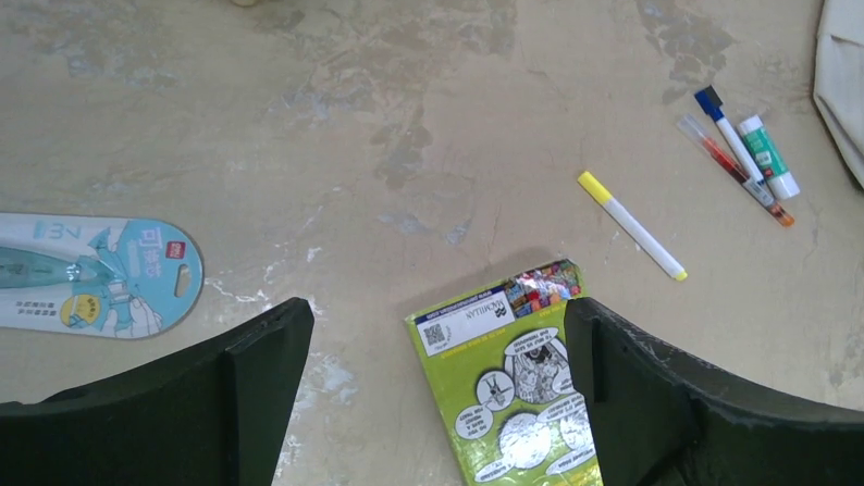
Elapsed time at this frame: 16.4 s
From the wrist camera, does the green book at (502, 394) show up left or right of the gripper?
right

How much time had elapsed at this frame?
16.4 seconds

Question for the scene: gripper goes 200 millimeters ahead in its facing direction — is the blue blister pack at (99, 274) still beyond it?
nope

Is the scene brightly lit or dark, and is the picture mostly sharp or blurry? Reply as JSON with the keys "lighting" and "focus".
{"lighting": "bright", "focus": "mostly sharp"}

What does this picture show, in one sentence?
A view past two dark gripper fingers shows a scuffed beige surface holding a few pens, a glue stick, a bright green printed item and a light blue package.

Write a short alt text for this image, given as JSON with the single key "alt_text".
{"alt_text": "Two black gripper fingers above a worn beige surface with markers, a glue stick, a green printed item and a blue package."}

